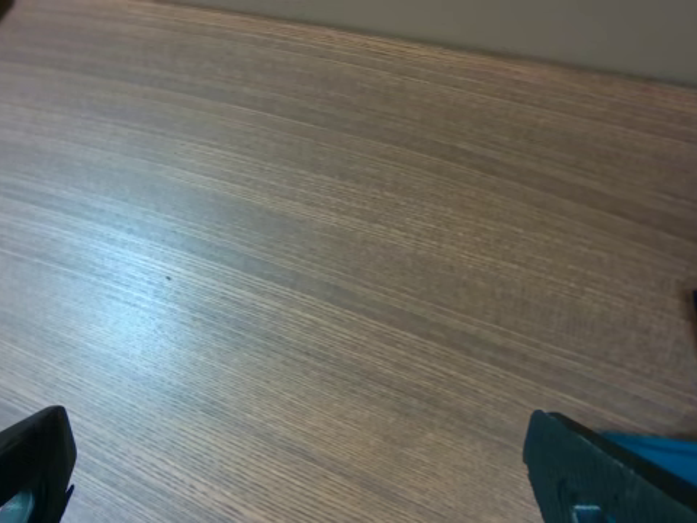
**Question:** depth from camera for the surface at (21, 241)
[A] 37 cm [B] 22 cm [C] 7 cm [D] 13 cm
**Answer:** [A] 37 cm

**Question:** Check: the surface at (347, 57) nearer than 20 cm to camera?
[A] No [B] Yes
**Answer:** [A] No

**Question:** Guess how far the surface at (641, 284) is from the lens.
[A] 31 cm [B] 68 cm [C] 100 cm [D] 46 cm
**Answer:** [A] 31 cm

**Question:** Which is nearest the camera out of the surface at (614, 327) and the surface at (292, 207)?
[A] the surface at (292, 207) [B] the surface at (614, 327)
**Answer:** [B] the surface at (614, 327)

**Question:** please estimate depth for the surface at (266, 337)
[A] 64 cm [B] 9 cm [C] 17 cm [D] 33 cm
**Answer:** [D] 33 cm

